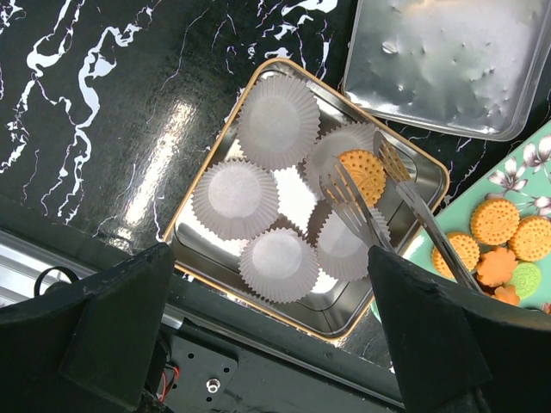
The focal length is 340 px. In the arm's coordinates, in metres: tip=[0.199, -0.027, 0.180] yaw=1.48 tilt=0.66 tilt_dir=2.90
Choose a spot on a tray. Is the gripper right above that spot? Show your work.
Tray: at (328, 313)
Spot straight below the gripper: (254, 195)
Error right in the image ~ 0.075 m
Error up in the image ~ -0.124 m
Image right, in the arm's axes = (cos(yaw), sin(yaw)) = (cos(1.48), sin(1.48)) = (0.091, 0.996)
Image up, in the arm's axes = (-sin(yaw), cos(yaw)) = (-0.996, 0.091)
Move = error right * image right + error up * image up = 0.075 * (0.091, 0.996) + (-0.124) * (-0.996, 0.091) = (0.130, 0.063) m
Goal = tip + move = (0.199, -0.027) + (0.130, 0.063) = (0.329, 0.036) m
Distance to move = sqrt(0.130**2 + 0.063**2) = 0.144 m
Lined up (within 0.02 m)? 0.144 >= 0.02, so no
